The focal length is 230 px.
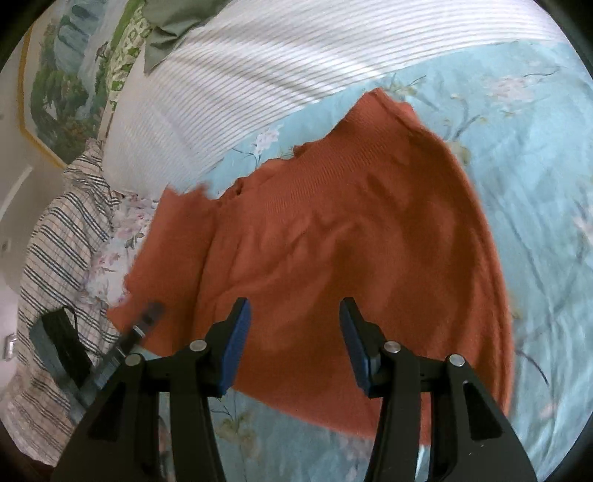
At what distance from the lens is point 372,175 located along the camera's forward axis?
19.2 cm

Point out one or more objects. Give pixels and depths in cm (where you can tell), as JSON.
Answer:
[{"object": "green cloth", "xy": [167, 37]}, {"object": "white striped pillow", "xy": [259, 74], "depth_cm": 31.1}, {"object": "black strap", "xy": [63, 341]}, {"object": "rust-orange knit garment", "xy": [352, 230], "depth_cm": 19.1}, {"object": "plaid striped garment", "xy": [63, 230]}, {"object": "light blue floral bedsheet", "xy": [537, 167]}]

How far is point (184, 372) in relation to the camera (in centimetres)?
6.1

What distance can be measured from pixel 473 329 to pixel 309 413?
12.2 centimetres

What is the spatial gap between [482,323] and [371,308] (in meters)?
0.08

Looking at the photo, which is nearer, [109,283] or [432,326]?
[432,326]

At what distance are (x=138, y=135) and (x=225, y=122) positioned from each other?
0.26 metres

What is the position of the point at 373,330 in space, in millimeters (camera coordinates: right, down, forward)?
(33, 36, 86)

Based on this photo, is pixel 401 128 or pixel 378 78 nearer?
pixel 401 128

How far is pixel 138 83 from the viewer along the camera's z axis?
305 millimetres

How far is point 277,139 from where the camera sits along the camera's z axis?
37.3 cm

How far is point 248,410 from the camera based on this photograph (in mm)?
174

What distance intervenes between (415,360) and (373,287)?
9.1 centimetres

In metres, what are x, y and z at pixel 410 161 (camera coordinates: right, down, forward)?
(0.097, -0.068, 0.163)

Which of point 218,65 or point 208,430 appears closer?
point 208,430

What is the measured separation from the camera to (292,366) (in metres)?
0.17

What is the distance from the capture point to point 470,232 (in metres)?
0.11

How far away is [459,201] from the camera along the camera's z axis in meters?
0.12
